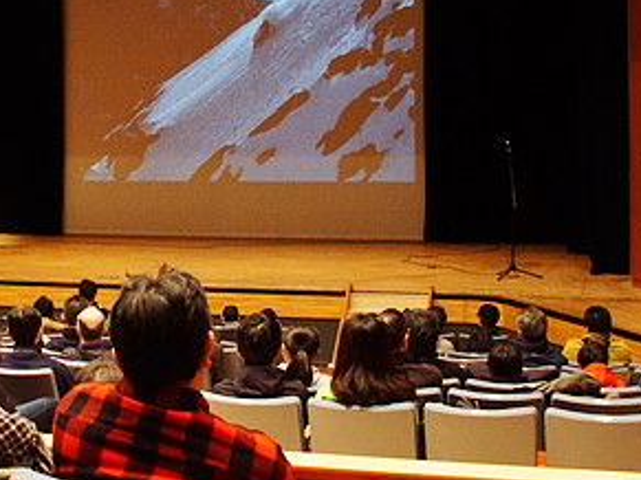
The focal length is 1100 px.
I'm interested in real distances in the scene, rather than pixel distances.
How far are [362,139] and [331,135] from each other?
0.33m

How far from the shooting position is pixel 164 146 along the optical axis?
12.3m

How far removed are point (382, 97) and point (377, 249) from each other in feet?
5.46

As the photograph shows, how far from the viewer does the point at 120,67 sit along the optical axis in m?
12.3

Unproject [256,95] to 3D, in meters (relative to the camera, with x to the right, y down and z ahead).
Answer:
(-0.70, -1.58, 12.00)

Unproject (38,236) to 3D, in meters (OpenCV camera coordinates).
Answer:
(-3.32, -0.02, 12.77)

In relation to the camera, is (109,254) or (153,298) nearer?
(153,298)

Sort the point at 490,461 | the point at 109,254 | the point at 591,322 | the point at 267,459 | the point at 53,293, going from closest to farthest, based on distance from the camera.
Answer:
the point at 267,459 → the point at 490,461 → the point at 591,322 → the point at 53,293 → the point at 109,254

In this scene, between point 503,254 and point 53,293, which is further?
point 503,254

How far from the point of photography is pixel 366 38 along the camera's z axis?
1181cm

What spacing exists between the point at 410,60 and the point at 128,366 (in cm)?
1016

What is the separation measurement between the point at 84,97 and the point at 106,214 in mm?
1384

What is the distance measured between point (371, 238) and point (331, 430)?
27.8 ft

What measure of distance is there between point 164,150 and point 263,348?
8407 mm

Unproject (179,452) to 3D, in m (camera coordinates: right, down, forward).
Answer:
(-0.24, 0.36, 1.90)

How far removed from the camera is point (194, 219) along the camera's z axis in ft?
40.6

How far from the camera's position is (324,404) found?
3.70 m

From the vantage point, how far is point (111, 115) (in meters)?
12.4

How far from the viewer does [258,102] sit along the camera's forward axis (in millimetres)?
12024

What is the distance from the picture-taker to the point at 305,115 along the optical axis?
1198cm

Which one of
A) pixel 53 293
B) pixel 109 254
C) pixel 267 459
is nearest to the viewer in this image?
pixel 267 459

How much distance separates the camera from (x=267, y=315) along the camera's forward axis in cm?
455

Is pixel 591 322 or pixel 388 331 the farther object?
pixel 591 322
